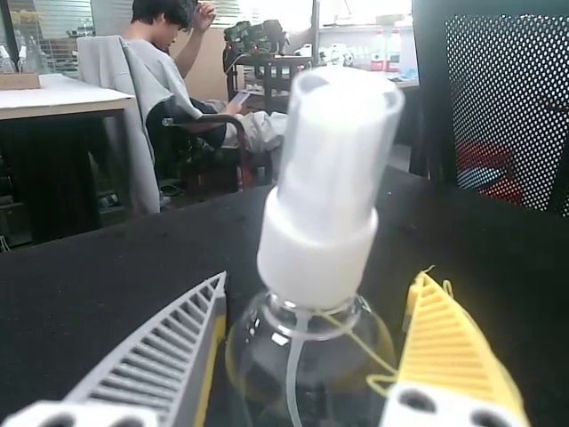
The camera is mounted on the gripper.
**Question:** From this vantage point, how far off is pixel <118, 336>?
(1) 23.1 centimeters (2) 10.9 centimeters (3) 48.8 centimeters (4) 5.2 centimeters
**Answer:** 1

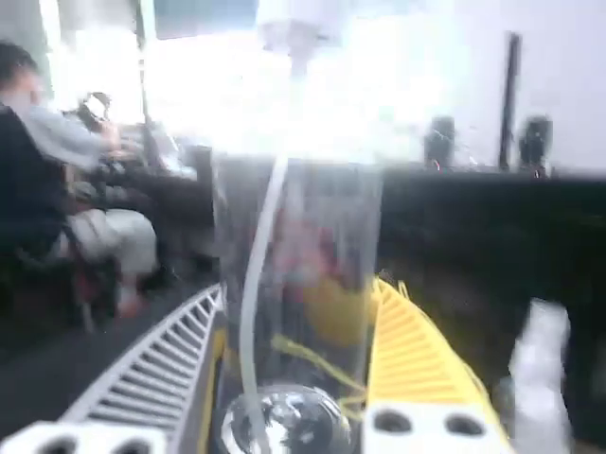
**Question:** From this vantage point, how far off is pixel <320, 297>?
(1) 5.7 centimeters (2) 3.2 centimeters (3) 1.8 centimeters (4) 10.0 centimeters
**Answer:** 4

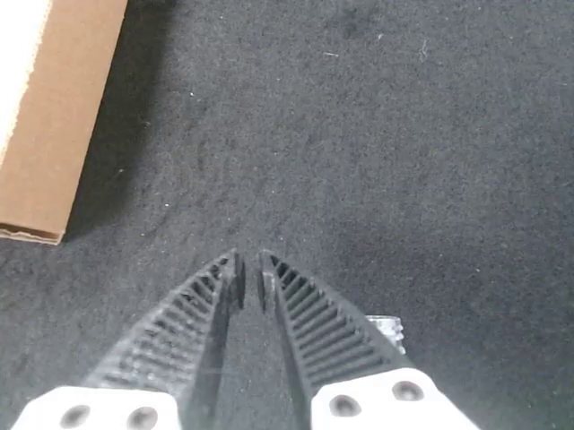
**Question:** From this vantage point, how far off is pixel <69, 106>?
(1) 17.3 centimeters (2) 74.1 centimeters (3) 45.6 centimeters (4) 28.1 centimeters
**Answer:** 1

